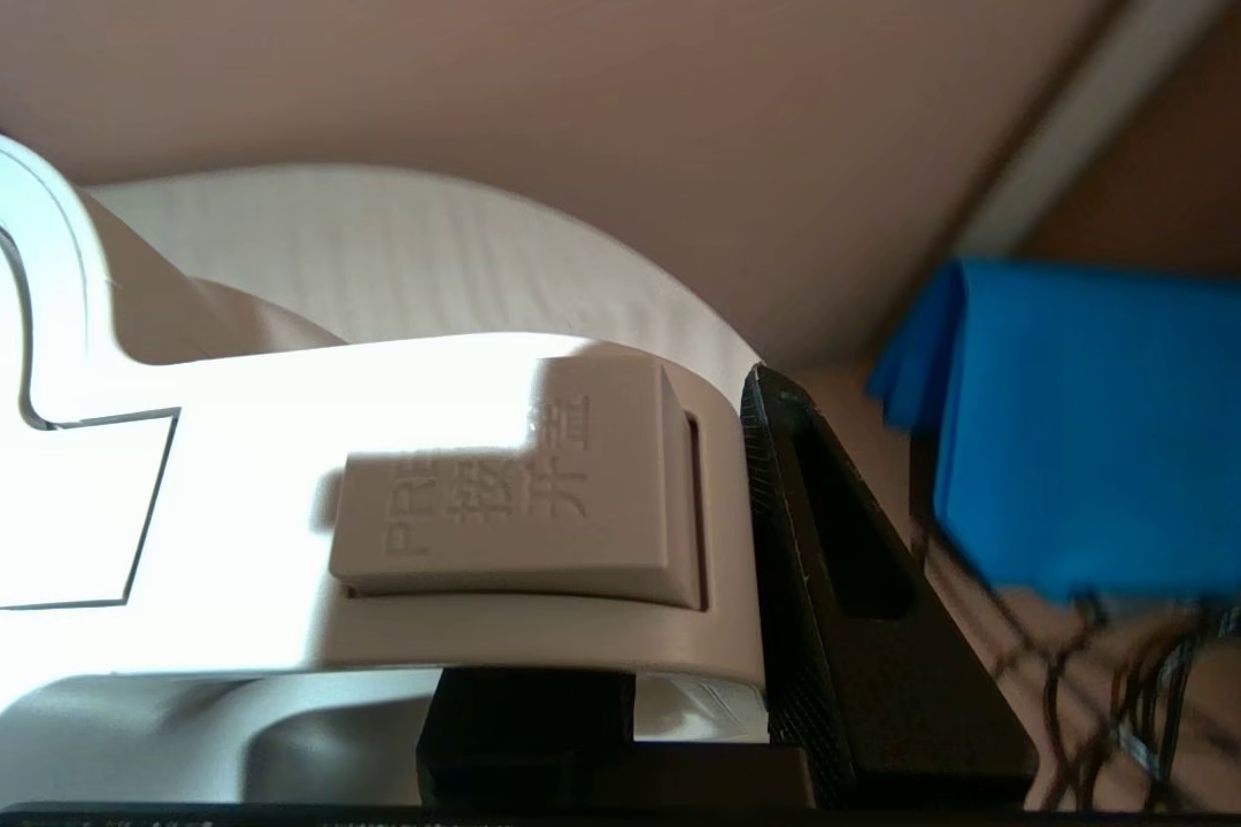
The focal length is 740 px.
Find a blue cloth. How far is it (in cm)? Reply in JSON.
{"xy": [1107, 386], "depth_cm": 55.2}
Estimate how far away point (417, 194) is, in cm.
42.5
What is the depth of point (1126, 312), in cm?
55.7
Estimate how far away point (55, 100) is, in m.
0.41
